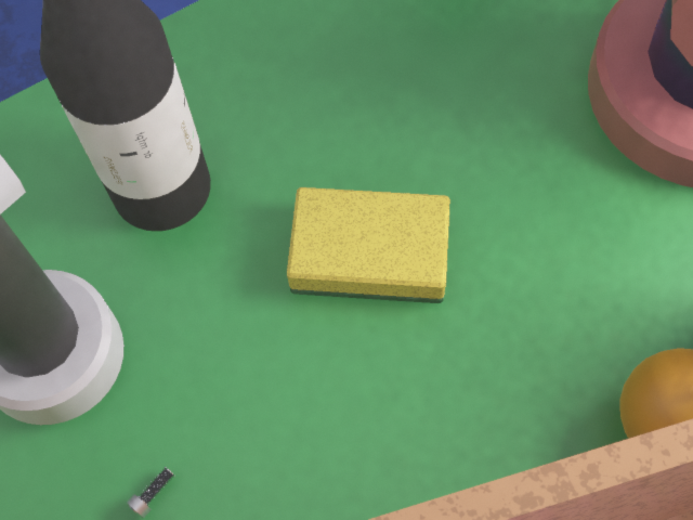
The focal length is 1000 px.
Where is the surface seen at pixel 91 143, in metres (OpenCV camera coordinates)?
(-0.129, -0.059, 0.504)

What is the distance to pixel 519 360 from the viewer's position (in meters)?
0.55

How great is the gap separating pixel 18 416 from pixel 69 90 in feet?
0.59

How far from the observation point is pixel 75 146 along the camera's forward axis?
0.61 m

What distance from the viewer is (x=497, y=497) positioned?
1.135 ft

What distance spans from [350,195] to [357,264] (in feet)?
0.14

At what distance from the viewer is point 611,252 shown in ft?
1.87

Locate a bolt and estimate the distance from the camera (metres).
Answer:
(148, 493), 0.512 metres

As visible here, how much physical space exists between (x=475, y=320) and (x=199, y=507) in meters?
0.18

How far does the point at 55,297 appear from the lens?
1.599ft

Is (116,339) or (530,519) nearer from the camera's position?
(530,519)

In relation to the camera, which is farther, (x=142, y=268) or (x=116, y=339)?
(x=142, y=268)

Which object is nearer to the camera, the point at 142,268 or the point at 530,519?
the point at 530,519

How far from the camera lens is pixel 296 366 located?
0.55 metres

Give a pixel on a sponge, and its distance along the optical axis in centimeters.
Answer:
[369, 245], 54.8 centimeters

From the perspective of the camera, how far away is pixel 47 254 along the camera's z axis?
22.91 inches

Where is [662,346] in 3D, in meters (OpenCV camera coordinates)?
(0.172, 0.047, 0.545)

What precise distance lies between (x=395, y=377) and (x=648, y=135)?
0.20m

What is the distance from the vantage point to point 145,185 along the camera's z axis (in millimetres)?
536
